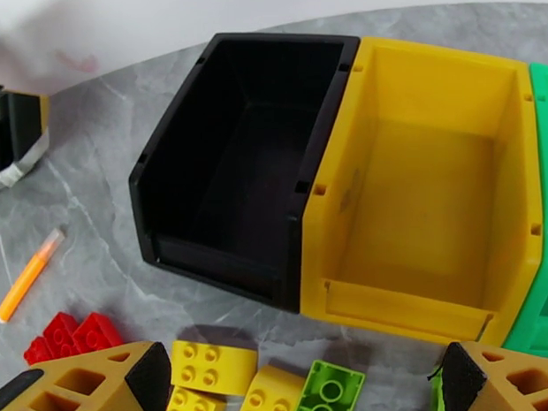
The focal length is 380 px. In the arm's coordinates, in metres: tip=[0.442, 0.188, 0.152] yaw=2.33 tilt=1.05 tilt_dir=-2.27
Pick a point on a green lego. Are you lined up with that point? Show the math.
Green lego: pixel (323, 406)
Going straight down, the gripper lands at: (347, 377)
Offset right in the image ≈ -0.014 m
Offset up in the image ≈ -0.019 m
Image right, in the arm's axes = (cos(yaw), sin(yaw)) = (cos(2.33), sin(2.33)) = (-0.688, 0.725)
Image up, in the arm's axes = (-sin(yaw), cos(yaw)) = (-0.725, -0.688)
Move = offset right × image right + offset up × image up = -0.014 × (-0.688, 0.725) + (-0.019) × (-0.725, -0.688) = (0.023, 0.003) m
Target = tip + move = (0.442, 0.188) + (0.023, 0.003) = (0.465, 0.191) m
Distance to move = √(0.023² + 0.003²) = 0.023 m
Lined up (within 0.02 m)? 0.023 ≥ 0.02, so no
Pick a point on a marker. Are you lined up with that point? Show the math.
Marker: pixel (27, 277)
Going straight down, the gripper lands at: (347, 377)
Offset right in the image ≈ -0.306 m
Offset up in the image ≈ 0.061 m
Image right, in the arm's axes = (cos(yaw), sin(yaw)) = (cos(2.33), sin(2.33)) = (-0.688, 0.725)
Image up, in the arm's axes = (-sin(yaw), cos(yaw)) = (-0.725, -0.688)
Move = offset right × image right + offset up × image up = -0.306 × (-0.688, 0.725) + 0.061 × (-0.725, -0.688) = (0.166, -0.264) m
Target = tip + move = (0.442, 0.188) + (0.166, -0.264) = (0.608, -0.076) m
Distance to move = √(0.166² + (-0.264)²) = 0.312 m
Lined up (within 0.02 m)? 0.312 ≥ 0.02, so no
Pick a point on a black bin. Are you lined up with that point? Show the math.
Black bin: pixel (239, 176)
Going straight down, the gripper lands at: (347, 377)
Offset right in the image ≈ -0.080 m
Offset up in the image ≈ 0.154 m
Image right, in the arm's axes = (cos(yaw), sin(yaw)) = (cos(2.33), sin(2.33)) = (-0.688, 0.725)
Image up, in the arm's axes = (-sin(yaw), cos(yaw)) = (-0.725, -0.688)
Move = offset right × image right + offset up × image up = -0.080 × (-0.688, 0.725) + 0.154 × (-0.725, -0.688) = (-0.057, -0.164) m
Target = tip + move = (0.442, 0.188) + (-0.057, -0.164) = (0.385, 0.024) m
Distance to move = √((-0.057)² + (-0.164)²) = 0.174 m
Lined up (within 0.02 m)? 0.174 ≥ 0.02, so no
